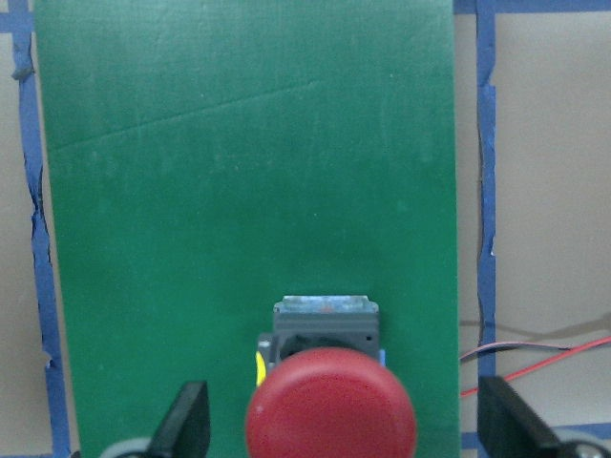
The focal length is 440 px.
| depth of the spot at column 467, row 325 | 24.2 centimeters |
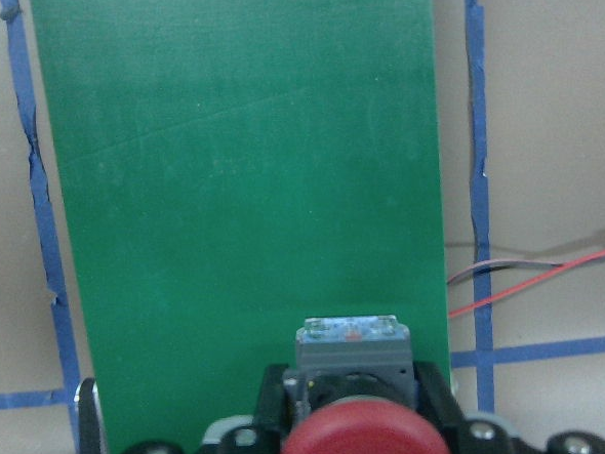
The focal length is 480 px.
| depth of the belt at column 241, row 178 | 18.9 centimeters |
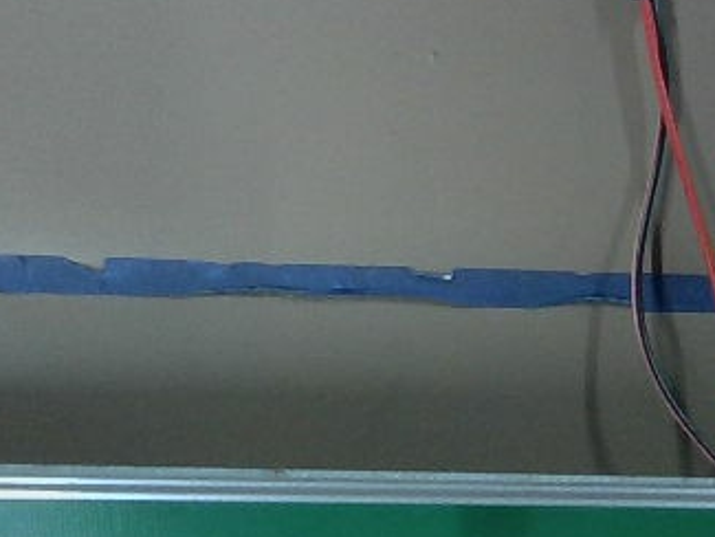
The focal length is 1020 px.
| depth of the spot at column 357, row 454 | 26.5 centimeters |
